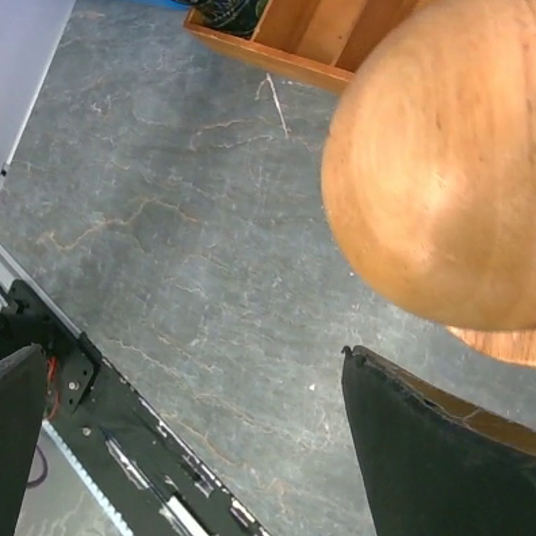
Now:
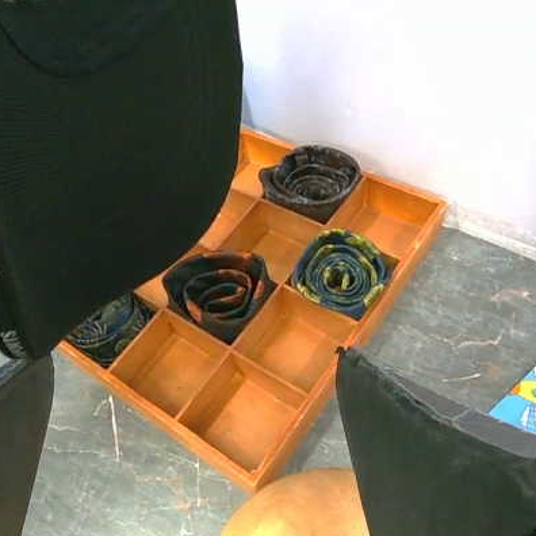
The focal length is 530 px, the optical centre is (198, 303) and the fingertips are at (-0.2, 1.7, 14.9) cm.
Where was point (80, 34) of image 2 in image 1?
out of view
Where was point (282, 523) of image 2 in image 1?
[398, 59]
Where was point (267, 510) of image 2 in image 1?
[381, 55]
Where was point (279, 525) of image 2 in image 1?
[394, 63]
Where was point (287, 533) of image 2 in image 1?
[404, 66]
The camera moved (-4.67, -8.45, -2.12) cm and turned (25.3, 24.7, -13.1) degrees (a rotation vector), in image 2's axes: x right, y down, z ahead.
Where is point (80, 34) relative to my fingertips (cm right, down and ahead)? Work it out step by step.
In image 1: out of view, so can't triangulate
Estimated depth: about 13.0 cm
Right of the camera = (x - centre x) * depth / focal length = (80 - 198) * 13.0 / 530 = -2.9 cm
Down from the camera = (y - centre y) * depth / focal length = (34 - 303) * 13.0 / 530 = -6.6 cm
Offset = (right, down, depth) - fingertips = (-2.9, -6.6, 13.0) - (-0.2, 1.7, 14.9) = (-2.7, -8.3, -1.9) cm
Between the fingers? no
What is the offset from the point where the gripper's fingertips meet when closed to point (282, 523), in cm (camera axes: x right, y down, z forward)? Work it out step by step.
In image 1: (398, 59)
Lens distortion: small
With the camera's turn undone = (398, 59) rotated by (-25.3, -24.7, 13.1) degrees = (171, 336)
Parallax in y = 336 - 523 = -187 px
Pixels from centre = 336 - 303 = 33 px
Depth = (focal length * move down - pixels from centre * move ahead) / parallax = (530 * (-8.45) - 33 * (-2.12)) / (-187) = (-4478.5 - (-69.96)) / (-187) = -4408.54 / (-187) = 23.6 cm
Right of the camera = (x - centre x) * depth / focal length = (282 - 198) * 23.6 / 530 = 3.7 cm
Down from the camera = (y - centre y) * depth / focal length = (523 - 303) * 23.6 / 530 = 9.8 cm
Offset = (right, down, depth) - fingertips = (3.7, 9.8, 23.6) - (-0.2, 1.7, 14.9) = (3.9, 8.1, 8.7) cm
Between the fingers? no
